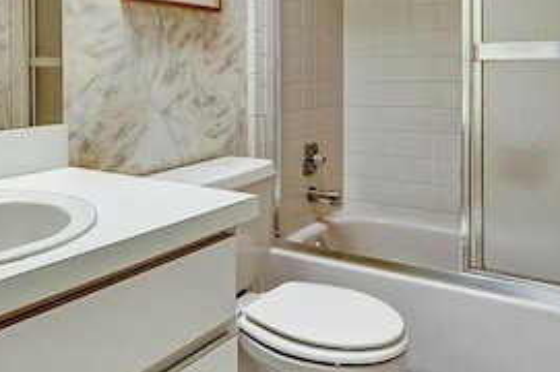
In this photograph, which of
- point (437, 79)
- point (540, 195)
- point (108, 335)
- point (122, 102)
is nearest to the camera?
point (108, 335)

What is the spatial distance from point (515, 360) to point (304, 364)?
729 mm

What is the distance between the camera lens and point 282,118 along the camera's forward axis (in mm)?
2253

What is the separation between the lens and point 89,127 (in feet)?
4.76

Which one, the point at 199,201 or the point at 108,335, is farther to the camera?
the point at 199,201

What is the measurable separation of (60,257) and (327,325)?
848 mm

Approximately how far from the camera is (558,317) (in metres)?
1.71

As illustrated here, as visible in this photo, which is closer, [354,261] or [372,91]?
[354,261]

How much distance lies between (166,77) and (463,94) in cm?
94

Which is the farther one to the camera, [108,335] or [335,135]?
[335,135]

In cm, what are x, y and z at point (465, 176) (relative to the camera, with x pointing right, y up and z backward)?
(57, 5, -194)

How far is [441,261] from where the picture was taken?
2.58 meters

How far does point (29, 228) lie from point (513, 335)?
1.35 m

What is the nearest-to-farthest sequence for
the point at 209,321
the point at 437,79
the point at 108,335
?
the point at 108,335 < the point at 209,321 < the point at 437,79

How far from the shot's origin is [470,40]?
181cm

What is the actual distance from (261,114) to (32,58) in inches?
42.1

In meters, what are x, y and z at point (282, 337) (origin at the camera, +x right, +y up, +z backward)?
(-0.01, -0.34, -1.40)

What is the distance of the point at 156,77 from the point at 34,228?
76 centimetres

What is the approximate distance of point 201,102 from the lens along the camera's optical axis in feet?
6.19

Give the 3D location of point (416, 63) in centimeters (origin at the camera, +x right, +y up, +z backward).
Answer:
(60, 57, -262)

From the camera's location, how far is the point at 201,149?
6.27 ft

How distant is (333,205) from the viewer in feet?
8.95

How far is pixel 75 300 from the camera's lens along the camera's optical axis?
75cm
